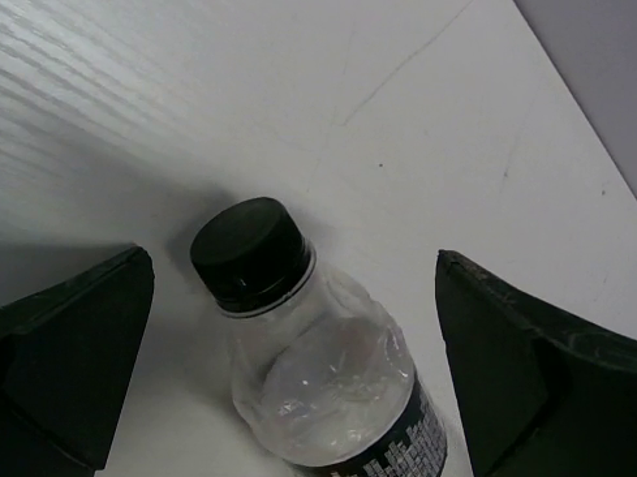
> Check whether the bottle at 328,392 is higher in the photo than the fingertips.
No
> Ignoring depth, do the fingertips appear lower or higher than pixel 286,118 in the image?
Lower
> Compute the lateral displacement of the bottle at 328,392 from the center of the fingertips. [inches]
Right 0.4 inches
